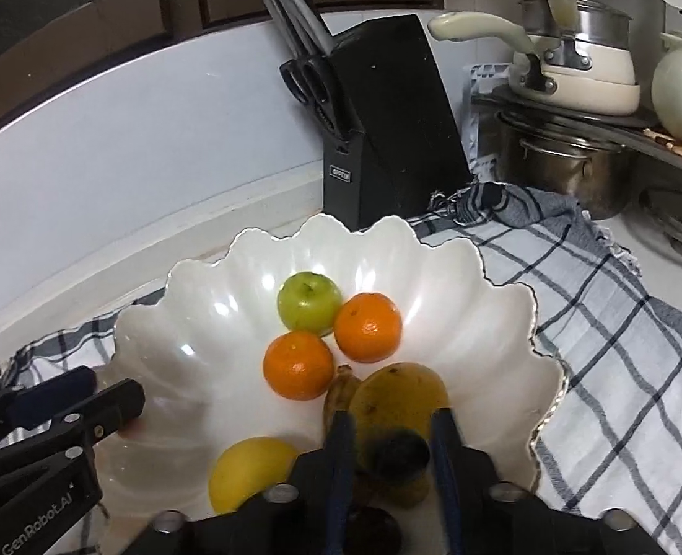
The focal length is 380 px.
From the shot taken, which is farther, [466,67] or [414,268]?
[466,67]

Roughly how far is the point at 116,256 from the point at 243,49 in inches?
10.52

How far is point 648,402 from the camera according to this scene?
19.0 centimetres

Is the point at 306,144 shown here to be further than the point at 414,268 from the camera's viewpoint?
Yes

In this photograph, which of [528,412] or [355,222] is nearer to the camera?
[528,412]

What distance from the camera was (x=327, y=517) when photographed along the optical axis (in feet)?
0.220

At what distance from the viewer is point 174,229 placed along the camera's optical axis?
41.4 centimetres

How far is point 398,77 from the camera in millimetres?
329

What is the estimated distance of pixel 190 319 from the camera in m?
0.285

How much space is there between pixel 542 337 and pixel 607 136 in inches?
9.41

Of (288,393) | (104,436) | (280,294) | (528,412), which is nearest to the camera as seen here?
(104,436)

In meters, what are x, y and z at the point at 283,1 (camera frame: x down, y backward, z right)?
(-0.234, -0.260, -0.057)

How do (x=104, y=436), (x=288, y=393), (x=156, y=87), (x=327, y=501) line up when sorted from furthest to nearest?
(x=156, y=87)
(x=288, y=393)
(x=104, y=436)
(x=327, y=501)

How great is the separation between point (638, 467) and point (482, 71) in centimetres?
47.4

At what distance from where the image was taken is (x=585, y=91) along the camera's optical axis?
323mm

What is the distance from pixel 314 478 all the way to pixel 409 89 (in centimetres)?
35.4

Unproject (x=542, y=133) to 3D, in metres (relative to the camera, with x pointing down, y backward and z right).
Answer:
(-0.174, -0.377, 0.225)

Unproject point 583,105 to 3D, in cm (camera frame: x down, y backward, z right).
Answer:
(-20.2, -33.3, 25.8)

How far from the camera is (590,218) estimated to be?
392 mm

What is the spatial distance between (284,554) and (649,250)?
47.1cm

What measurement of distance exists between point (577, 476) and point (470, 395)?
8.5 centimetres

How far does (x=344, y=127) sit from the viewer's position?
0.360 meters

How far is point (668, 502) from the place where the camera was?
133 mm
